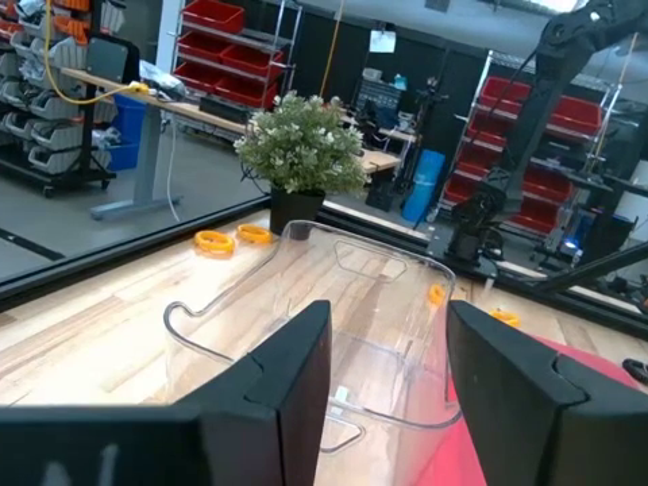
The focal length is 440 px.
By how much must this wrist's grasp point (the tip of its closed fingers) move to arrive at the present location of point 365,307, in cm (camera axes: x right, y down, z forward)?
(3.5, 5.9, 43.0)

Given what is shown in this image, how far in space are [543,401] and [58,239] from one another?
264.7cm

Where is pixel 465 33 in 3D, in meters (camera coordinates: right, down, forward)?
(1.237, -1.836, 3.738)

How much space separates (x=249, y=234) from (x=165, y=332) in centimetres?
26.7

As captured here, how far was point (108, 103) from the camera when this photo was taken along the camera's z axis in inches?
115.85

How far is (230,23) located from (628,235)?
3806 mm

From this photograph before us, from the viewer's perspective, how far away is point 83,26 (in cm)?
243.3

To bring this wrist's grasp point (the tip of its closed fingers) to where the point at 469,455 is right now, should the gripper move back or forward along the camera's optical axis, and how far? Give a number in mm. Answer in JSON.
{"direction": "forward", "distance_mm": 233}

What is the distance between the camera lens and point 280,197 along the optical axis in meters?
0.743

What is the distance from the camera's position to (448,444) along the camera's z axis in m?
0.349

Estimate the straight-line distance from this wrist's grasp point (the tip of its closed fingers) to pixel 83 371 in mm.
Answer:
307

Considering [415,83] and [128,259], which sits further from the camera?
[415,83]

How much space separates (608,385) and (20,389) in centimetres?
35.5

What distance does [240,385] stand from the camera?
0.066m

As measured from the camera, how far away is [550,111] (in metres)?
0.631

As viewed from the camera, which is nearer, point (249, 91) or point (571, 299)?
point (571, 299)

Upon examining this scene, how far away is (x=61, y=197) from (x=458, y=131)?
298.1cm

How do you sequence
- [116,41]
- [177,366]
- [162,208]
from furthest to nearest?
[162,208] > [116,41] > [177,366]

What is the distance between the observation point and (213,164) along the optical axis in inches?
158.31

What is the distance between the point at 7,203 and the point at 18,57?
2.989ft

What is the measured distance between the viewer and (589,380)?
6.3cm

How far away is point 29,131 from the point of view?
2638 mm

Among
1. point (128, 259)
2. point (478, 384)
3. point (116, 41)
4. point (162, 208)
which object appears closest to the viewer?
point (478, 384)

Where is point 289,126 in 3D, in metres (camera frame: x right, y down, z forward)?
(-0.051, -0.178, 0.672)

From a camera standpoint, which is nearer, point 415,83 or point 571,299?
point 571,299

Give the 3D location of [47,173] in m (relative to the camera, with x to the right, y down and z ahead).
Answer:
(-1.639, -0.415, 2.698)

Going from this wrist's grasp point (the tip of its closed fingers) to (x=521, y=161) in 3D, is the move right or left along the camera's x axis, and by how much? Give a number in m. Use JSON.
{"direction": "right", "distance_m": 0.290}
